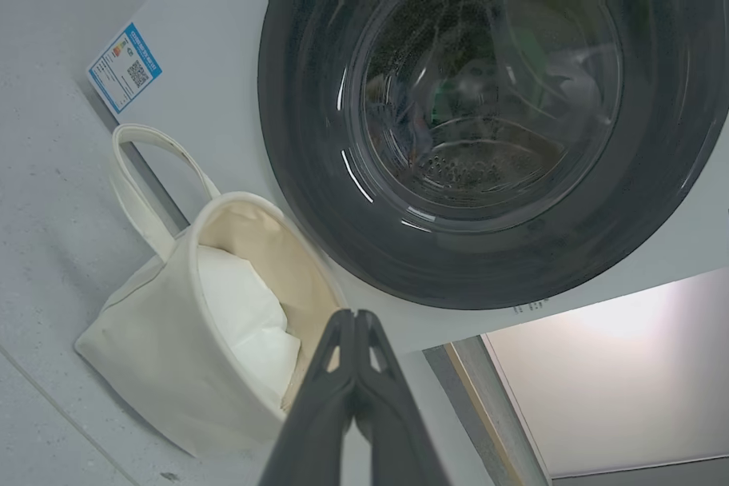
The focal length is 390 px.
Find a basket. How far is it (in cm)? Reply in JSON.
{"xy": [152, 351], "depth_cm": 40.4}
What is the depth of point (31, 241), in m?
0.455
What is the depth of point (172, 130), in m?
0.559
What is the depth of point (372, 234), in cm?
52.0
